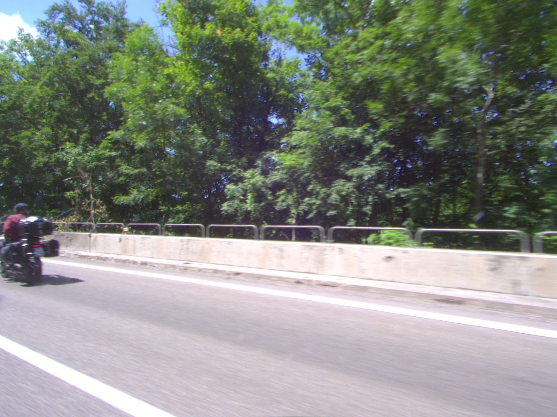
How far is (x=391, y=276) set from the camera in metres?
7.07

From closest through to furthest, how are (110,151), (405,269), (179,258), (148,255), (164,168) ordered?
(405,269) → (179,258) → (148,255) → (164,168) → (110,151)

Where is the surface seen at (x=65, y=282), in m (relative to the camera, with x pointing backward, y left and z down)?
(-8.09, 4.93, 1.66)

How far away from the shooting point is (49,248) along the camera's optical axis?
300 inches

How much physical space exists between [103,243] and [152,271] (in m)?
4.83

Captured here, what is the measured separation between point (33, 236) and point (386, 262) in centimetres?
762

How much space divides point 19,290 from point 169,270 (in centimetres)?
330

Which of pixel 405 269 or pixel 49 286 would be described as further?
pixel 49 286

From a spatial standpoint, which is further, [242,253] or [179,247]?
[179,247]

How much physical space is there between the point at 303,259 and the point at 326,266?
0.66 meters

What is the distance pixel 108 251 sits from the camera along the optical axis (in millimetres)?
13027

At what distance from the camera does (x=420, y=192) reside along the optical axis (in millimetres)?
11983

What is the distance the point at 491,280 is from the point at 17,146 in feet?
103

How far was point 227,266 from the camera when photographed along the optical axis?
31.3 ft

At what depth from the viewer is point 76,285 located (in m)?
7.68

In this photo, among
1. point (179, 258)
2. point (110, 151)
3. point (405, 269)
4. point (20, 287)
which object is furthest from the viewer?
point (110, 151)

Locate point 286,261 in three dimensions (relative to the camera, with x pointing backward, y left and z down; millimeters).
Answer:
(-8568, -202, 1294)

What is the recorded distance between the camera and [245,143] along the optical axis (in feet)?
61.5

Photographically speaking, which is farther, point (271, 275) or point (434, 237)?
point (434, 237)

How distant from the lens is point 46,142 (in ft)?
70.5

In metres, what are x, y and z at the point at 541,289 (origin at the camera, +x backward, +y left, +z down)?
(-5.61, -4.46, 1.32)

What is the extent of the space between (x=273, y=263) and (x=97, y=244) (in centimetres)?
829

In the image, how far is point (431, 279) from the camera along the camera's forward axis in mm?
6619
